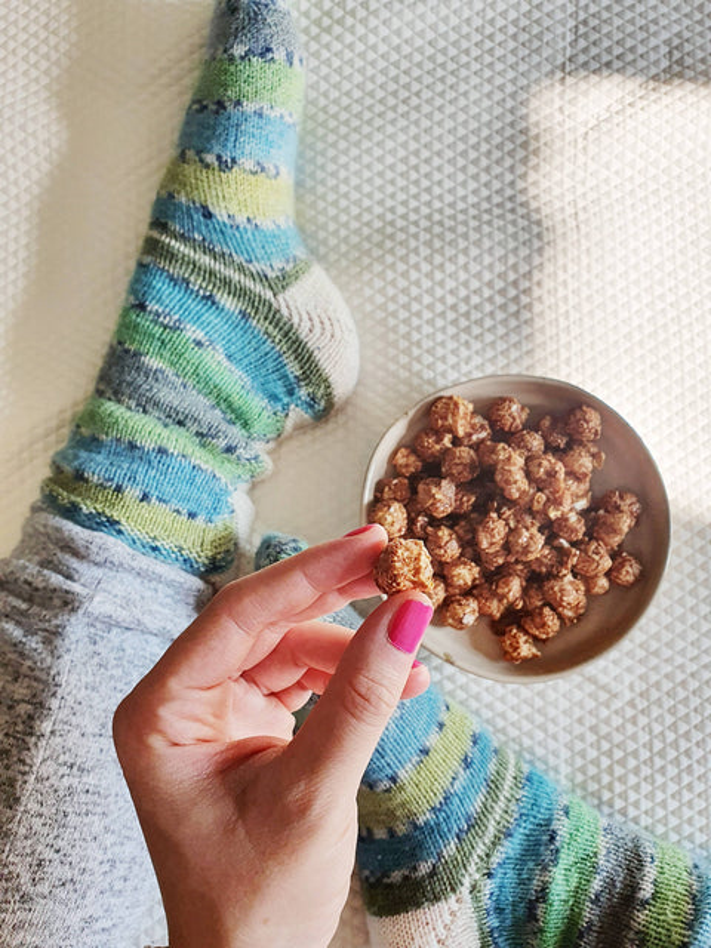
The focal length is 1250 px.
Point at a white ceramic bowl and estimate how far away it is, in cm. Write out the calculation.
Position in the image: (611, 476)
Edge pixels: (522, 375), (575, 665)
Size in pixels = sqrt((575 - 522)^2 + (665 - 375)^2) = 295 px
Physical size ≈ 14.1 cm
Depth = focal length * physical size / size in pixels = 1250 * 14.1 / 295 = 59.7 cm
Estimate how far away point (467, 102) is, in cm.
66.6
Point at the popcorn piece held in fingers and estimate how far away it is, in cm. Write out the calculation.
Position in the image: (403, 568)
Edge pixels: (374, 575), (430, 560)
Size in pixels = sqrt((430 - 374)^2 + (575 - 560)^2) = 58 px
Physical size ≈ 2.2 cm
Depth = focal length * physical size / size in pixels = 1250 * 2.2 / 58 = 47.4 cm
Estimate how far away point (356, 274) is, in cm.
66.3
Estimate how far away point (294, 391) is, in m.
0.646
